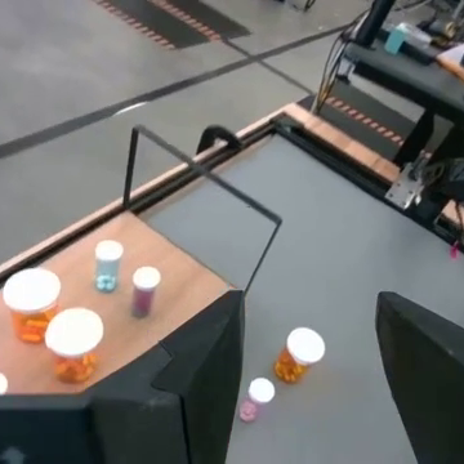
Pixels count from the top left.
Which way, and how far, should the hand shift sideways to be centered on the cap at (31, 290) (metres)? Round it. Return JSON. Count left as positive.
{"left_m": 0.22}
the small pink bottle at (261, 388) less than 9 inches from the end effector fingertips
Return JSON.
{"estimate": false}
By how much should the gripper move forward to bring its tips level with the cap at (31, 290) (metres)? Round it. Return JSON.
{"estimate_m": 0.22}
